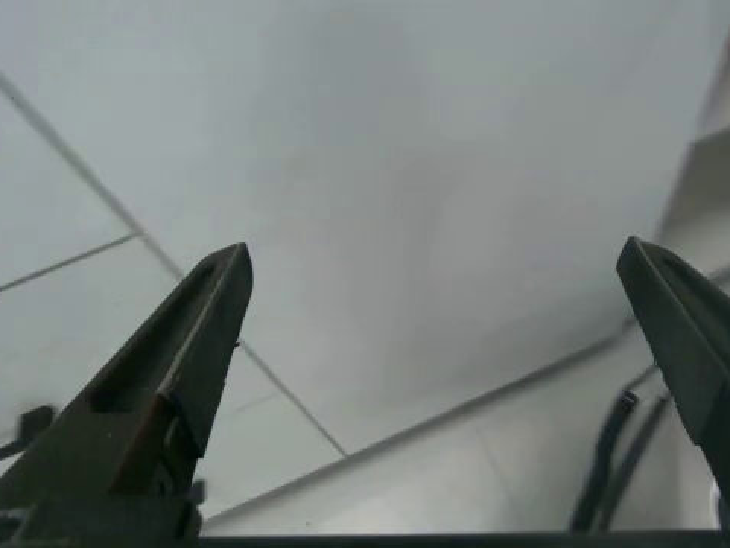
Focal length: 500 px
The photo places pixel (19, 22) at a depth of 6.7 inches.
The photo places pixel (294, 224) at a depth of 10.9 inches.
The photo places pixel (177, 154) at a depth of 8.8 inches.
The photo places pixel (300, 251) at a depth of 11.6 inches.
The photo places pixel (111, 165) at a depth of 8.6 inches.
